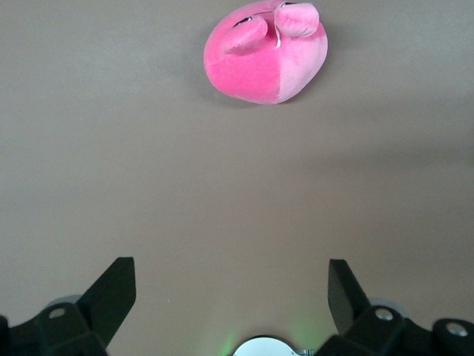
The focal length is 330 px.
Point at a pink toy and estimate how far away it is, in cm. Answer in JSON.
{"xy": [266, 49], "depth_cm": 41.7}
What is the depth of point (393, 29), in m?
0.55
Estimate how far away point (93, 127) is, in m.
0.61
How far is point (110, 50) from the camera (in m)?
0.58
